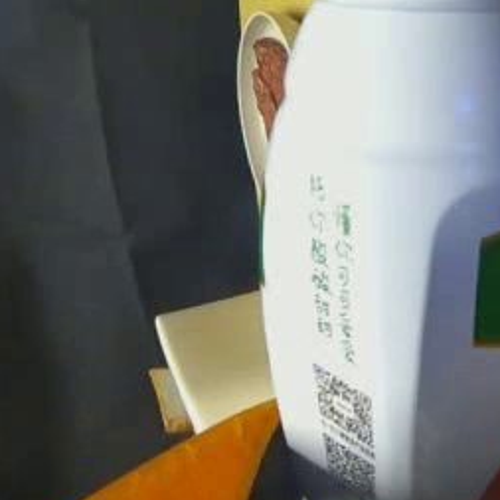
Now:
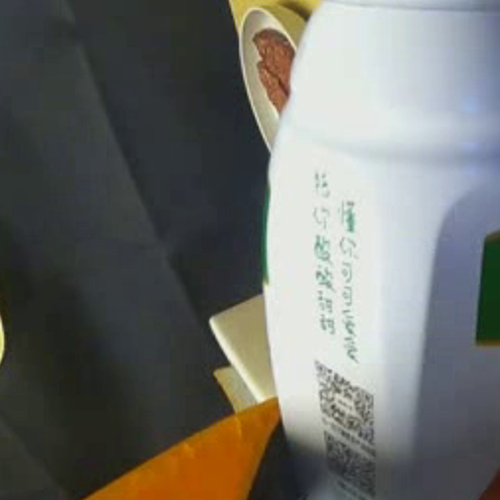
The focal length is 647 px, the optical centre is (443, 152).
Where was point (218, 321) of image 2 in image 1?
[165, 321]
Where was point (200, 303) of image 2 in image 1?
[151, 300]
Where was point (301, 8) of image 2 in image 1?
[299, 14]
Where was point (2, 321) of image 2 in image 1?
out of view
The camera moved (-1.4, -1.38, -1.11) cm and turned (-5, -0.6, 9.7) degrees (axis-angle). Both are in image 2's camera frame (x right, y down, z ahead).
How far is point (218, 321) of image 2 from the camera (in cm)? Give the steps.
In image 1: (165, 321)
Lens distortion: too large to triangulate
Depth by eye ~ 57.5 cm
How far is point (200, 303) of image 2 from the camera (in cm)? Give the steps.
In image 1: (151, 300)
Lens distortion: too large to triangulate
Depth by eye ~ 77.2 cm
